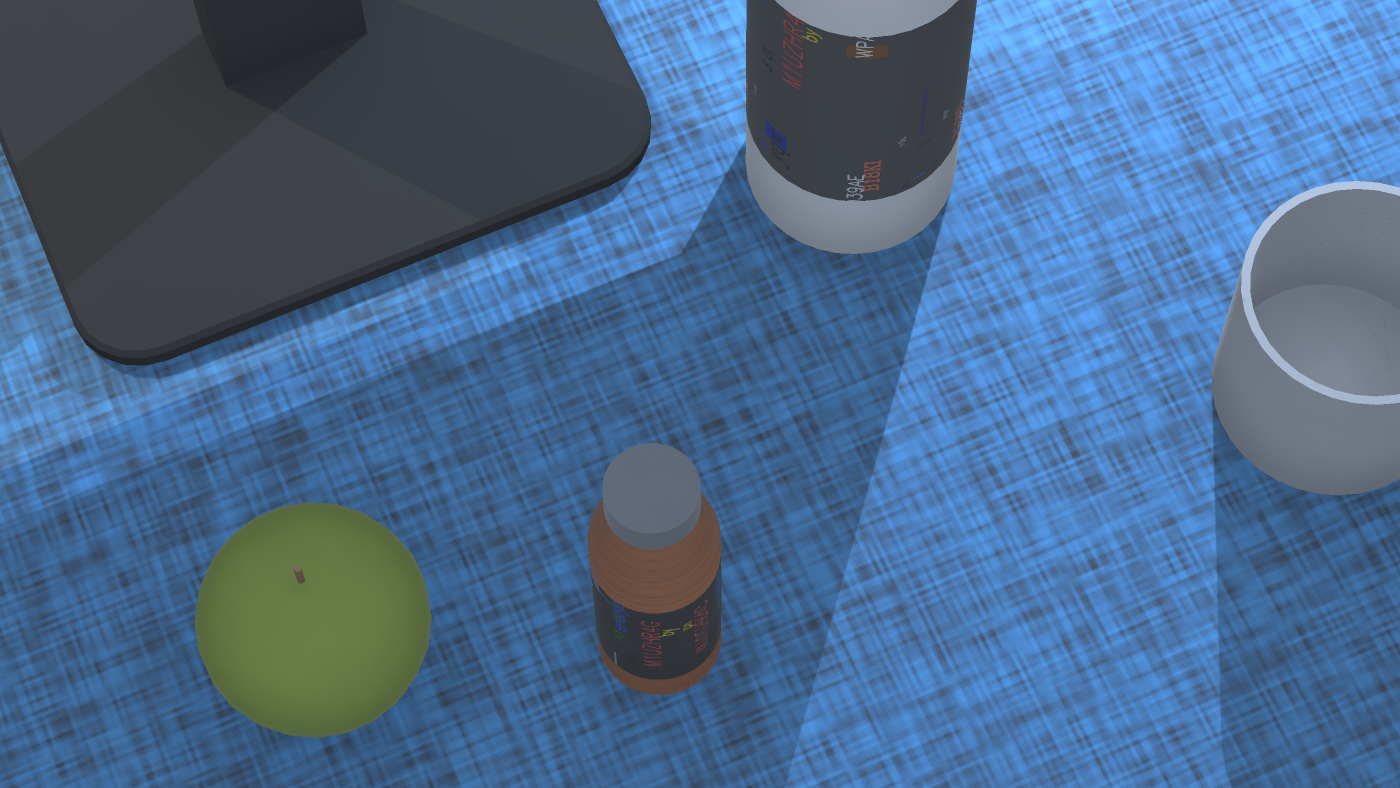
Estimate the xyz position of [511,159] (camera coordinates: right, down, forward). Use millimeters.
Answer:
(-68, -84, 1205)

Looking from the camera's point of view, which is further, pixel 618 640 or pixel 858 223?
pixel 858 223

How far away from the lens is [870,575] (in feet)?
3.764

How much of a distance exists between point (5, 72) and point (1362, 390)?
0.500 meters

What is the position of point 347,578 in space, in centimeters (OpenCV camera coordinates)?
(-11.3, 5.9, 107.4)

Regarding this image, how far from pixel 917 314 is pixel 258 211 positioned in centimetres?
23.7

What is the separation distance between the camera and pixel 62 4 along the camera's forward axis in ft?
4.048

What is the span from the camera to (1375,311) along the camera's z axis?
1.183 metres

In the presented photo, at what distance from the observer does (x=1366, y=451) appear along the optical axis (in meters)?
1.125

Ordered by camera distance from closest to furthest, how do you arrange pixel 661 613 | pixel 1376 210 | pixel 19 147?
pixel 661 613 → pixel 1376 210 → pixel 19 147

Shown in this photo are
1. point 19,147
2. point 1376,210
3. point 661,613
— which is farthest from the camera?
point 19,147

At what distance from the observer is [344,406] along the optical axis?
1176 millimetres

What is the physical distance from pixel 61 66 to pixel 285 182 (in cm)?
9.7

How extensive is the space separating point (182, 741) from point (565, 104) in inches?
10.59

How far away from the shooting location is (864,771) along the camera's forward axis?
1.118 m

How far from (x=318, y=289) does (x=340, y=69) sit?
0.291 ft

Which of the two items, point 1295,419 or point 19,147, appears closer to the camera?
point 1295,419

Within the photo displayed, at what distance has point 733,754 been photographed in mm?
1121

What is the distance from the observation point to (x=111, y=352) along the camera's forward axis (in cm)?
117.6

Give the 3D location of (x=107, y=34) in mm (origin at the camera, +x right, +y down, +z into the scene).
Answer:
(-217, -131, 1228)

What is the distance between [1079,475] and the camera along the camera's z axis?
1162mm

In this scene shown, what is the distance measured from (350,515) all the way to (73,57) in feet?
0.778
